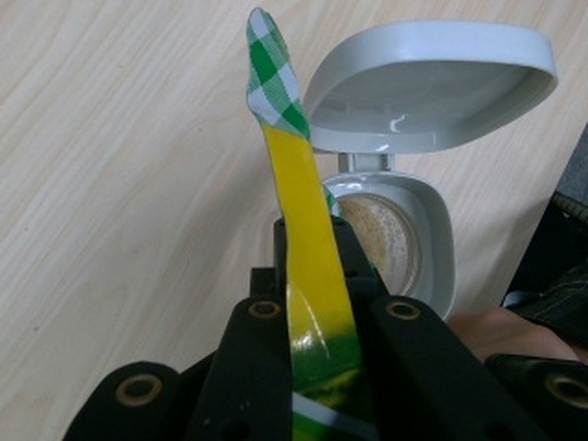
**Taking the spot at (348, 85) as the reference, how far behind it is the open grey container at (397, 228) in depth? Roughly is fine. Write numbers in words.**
Sixty-six millimetres

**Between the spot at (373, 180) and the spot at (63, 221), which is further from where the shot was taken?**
The spot at (63, 221)

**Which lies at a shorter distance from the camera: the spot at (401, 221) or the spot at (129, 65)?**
The spot at (401, 221)

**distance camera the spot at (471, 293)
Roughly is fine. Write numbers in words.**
Two hundred ninety-seven millimetres

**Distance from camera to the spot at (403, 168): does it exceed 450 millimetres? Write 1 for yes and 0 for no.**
0

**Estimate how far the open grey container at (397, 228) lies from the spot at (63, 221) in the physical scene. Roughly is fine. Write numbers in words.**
Two hundred eight millimetres

